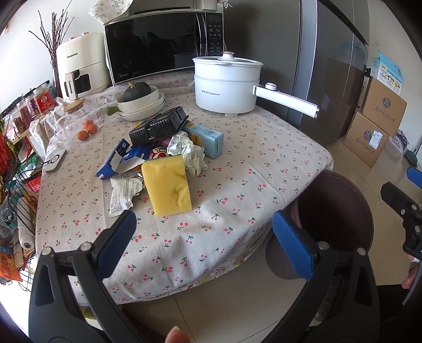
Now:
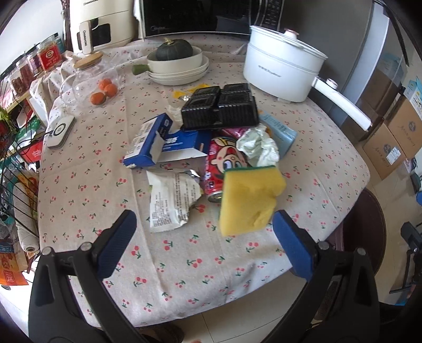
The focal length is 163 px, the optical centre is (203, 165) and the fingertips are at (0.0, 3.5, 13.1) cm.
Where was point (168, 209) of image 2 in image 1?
[119, 199]
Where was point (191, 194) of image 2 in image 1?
[135, 188]
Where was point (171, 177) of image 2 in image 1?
[124, 179]
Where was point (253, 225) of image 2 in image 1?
[178, 206]
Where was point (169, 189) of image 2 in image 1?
[121, 186]
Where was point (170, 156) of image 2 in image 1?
[124, 166]
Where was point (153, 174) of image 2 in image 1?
[113, 179]
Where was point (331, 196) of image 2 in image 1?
[271, 181]
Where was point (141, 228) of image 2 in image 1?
[104, 216]
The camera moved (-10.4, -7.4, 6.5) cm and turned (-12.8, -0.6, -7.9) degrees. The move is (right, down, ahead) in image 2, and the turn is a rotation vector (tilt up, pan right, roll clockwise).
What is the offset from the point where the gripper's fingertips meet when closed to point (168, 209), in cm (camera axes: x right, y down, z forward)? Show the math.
Same point in image 1: (119, 199)
Lens distortion: significant, but it mostly cancels in the depth
With the camera's turn undone = (119, 199) rotated by (12.8, 0.6, 7.9) degrees = (121, 151)
Disparity in y = 151 - 209 = -58 px
Pixels from centre = 151 - 165 = -14 px
Depth = (focal length × move down - pixels from centre × move ahead) / disparity = (163 × (-7.4) - (-14) × 6.5) / (-58) = (-1206.2 - (-91)) / (-58) = -1115.2 / (-58) = 19.2 cm
Right of the camera ≈ -4.4 cm
Down from the camera ≈ 5.4 cm
From the fingertips = (right, down, depth) - fingertips = (-4.4, 5.4, 19.2) - (0.0, 3.5, 13.1) = (-4.4, 1.9, 6.1) cm
Between the fingers? no
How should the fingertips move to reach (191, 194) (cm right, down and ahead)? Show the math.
Same point in image 1: (135, 188)
Lens distortion: too large to triangulate
Depth by eye ≈ 21.0 cm
Right of the camera ≈ -1.7 cm
Down from the camera ≈ 3.7 cm
From the fingertips = (right, down, depth) - fingertips = (-1.7, 3.7, 21.0) - (0.0, 3.5, 13.1) = (-1.7, 0.2, 7.9) cm
Between the fingers? no
